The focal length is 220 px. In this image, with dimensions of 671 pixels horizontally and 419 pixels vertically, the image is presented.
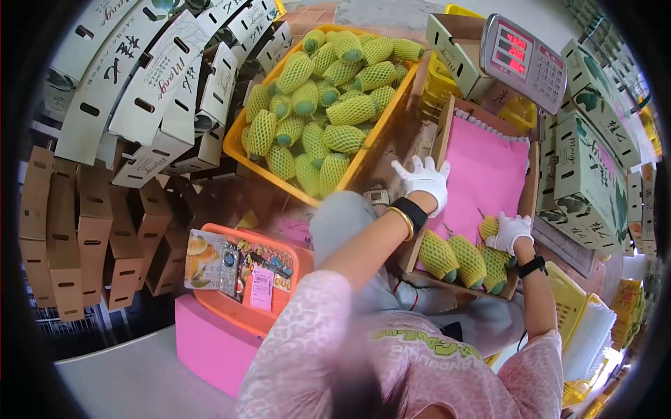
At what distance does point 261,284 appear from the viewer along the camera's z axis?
612 mm

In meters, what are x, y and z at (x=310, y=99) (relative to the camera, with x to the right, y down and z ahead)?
(-0.084, -0.286, 0.491)

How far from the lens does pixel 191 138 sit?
0.391 meters

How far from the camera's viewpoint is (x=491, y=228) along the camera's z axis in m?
0.414

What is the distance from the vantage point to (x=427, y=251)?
0.412 metres

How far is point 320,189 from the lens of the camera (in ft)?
1.883

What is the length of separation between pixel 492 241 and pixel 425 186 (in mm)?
235

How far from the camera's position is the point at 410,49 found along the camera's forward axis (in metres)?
0.477

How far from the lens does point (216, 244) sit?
627 mm

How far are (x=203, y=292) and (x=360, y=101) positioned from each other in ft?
2.574

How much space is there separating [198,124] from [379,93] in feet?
1.702

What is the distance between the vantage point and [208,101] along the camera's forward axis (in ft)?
1.402

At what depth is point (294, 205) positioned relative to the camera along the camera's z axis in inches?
32.74

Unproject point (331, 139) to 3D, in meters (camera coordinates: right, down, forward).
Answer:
(-0.030, -0.182, 0.519)

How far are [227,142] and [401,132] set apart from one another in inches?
26.64

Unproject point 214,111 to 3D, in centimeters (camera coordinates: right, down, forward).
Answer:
(-35.1, -27.3, 45.8)
